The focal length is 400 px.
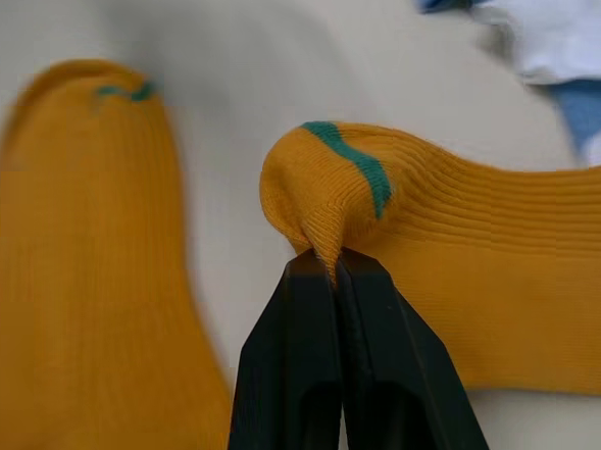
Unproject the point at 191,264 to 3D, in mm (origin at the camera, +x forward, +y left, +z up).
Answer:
(143, 39, -14)

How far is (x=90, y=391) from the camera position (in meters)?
0.116

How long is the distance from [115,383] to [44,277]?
48 mm

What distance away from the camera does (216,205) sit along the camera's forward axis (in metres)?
0.157

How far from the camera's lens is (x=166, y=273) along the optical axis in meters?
0.138

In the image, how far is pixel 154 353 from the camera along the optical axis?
0.403 feet

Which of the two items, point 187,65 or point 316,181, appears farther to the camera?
point 187,65

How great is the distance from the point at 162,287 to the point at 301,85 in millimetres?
118

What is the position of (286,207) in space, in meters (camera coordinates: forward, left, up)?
(0.104, 0.004, 0.004)

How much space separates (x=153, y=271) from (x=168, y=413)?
4.7cm

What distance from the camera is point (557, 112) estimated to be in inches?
7.48

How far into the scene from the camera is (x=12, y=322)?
0.127 meters

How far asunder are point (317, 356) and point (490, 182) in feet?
0.339

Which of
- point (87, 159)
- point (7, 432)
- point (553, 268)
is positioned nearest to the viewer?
point (7, 432)

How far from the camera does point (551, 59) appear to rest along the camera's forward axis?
195 millimetres

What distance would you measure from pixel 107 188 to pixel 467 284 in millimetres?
136

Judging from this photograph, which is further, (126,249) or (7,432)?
(126,249)

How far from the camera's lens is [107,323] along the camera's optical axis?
4.97 inches

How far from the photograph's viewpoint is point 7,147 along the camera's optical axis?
0.170m

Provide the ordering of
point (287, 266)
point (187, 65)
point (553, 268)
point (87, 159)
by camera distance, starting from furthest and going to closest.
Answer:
1. point (187, 65)
2. point (87, 159)
3. point (553, 268)
4. point (287, 266)

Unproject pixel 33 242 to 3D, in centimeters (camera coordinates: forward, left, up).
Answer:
(14.3, 9.8, -0.6)

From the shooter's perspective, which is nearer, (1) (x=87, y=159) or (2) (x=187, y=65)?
(1) (x=87, y=159)

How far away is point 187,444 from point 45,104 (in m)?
0.163
